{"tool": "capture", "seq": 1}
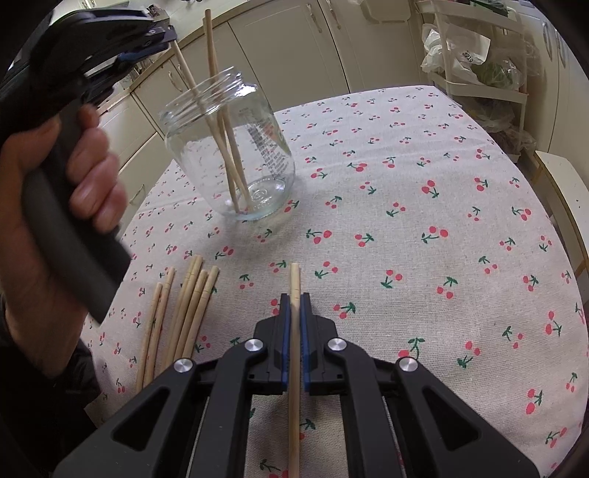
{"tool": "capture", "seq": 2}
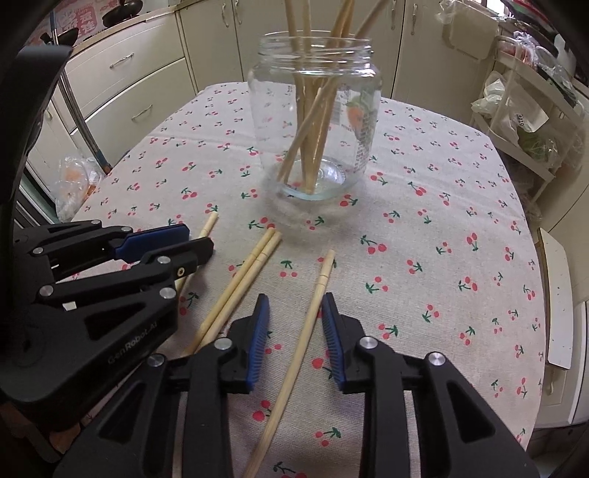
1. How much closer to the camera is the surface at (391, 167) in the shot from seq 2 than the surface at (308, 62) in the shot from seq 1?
0.502 m
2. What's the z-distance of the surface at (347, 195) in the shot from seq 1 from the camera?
0.171 m
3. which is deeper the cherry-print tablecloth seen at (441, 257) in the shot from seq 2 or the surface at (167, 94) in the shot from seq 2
the surface at (167, 94) in the shot from seq 2
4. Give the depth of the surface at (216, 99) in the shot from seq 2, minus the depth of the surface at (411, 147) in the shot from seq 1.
0.112 m
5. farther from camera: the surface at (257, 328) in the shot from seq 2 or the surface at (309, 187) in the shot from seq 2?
the surface at (309, 187) in the shot from seq 2
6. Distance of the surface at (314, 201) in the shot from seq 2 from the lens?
0.171 m
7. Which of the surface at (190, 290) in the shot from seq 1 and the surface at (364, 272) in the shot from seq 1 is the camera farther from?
the surface at (190, 290) in the shot from seq 1
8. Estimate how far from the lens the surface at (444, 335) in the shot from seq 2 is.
0.111 m
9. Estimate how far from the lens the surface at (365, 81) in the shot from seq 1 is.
0.701 m
